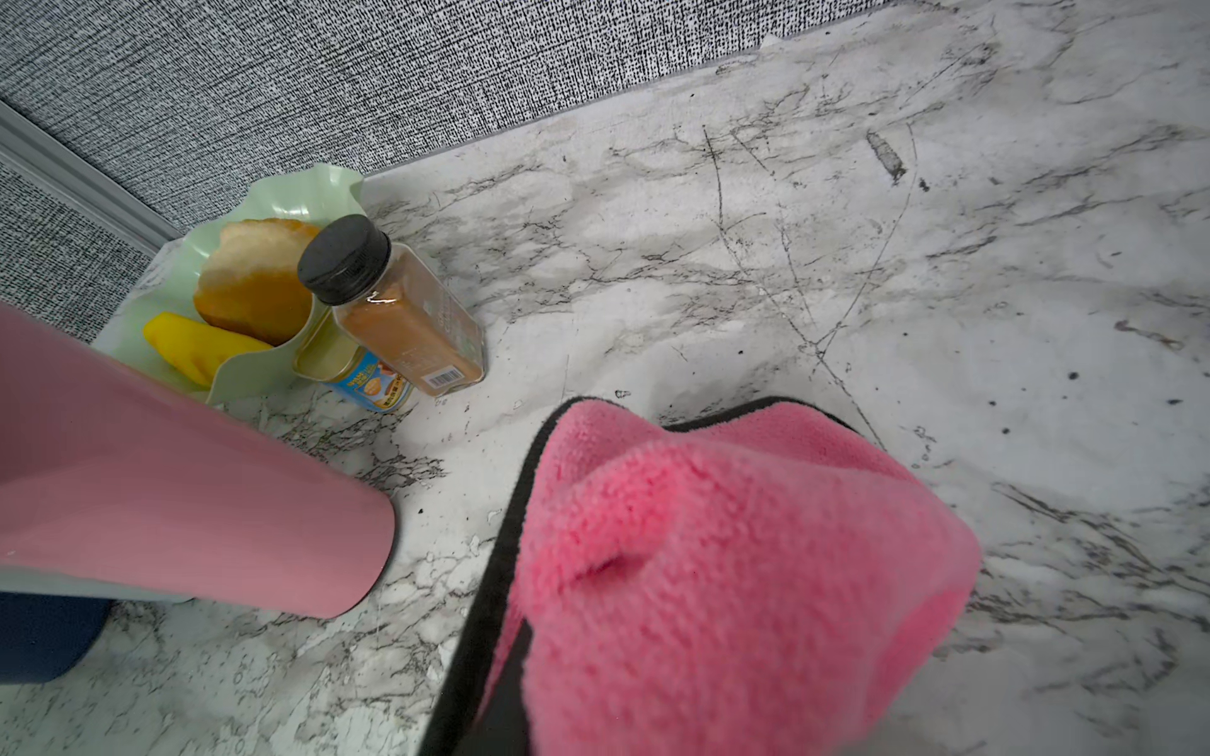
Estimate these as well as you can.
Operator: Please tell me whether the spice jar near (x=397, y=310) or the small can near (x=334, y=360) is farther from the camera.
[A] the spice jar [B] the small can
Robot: B
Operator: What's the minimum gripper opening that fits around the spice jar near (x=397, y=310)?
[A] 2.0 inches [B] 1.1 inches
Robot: A
